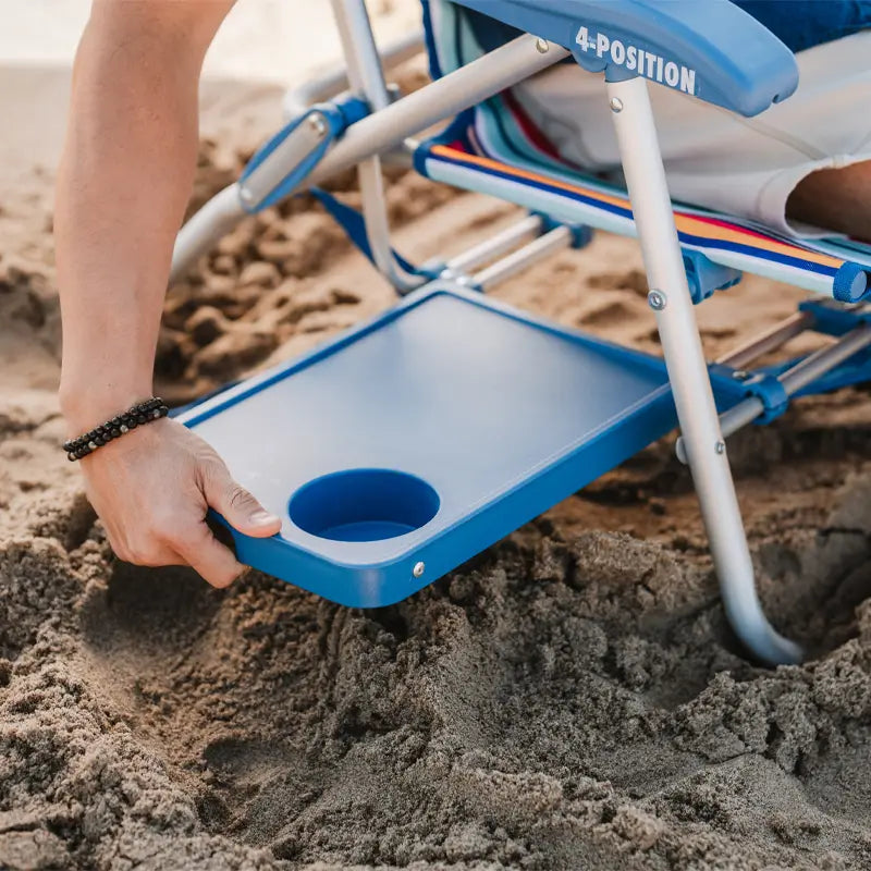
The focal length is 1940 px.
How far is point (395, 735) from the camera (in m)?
1.130
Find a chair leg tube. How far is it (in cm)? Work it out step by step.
Position in the image: (690, 370)
Edge pixels: (621, 83), (760, 658)
Span in the image = √((760 − 621)² + (658 − 83)²) = 592 px
Physical span ≈ 35.0 cm
Depth = focal length × physical span ÷ span in the image = 1940 × 35.0 ÷ 592 = 114.7 cm
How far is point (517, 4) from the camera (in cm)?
111.4
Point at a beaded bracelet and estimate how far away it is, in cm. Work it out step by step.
Position in the image: (115, 428)
Edge pixels: (66, 453), (164, 403)
Span in the image = √((164 − 66)² + (453 − 403)²) = 110 px
Physical span ≈ 6.4 cm
Depth = focal length × physical span ÷ span in the image = 1940 × 6.4 ÷ 110 = 112.9 cm
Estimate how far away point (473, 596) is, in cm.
121.2
